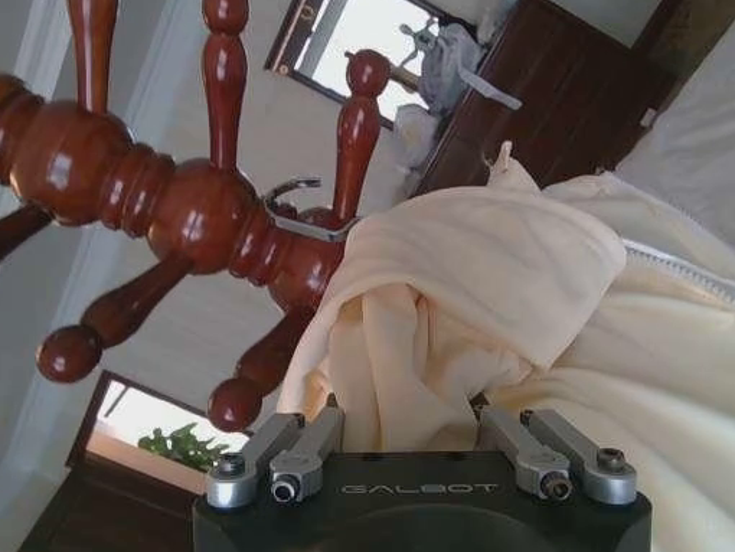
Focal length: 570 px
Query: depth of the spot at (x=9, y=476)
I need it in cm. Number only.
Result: 413
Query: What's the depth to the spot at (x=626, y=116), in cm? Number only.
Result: 287
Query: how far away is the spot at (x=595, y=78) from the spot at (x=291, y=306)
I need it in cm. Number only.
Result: 287
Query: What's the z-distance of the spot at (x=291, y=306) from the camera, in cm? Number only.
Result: 41
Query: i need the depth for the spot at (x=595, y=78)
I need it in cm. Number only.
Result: 281
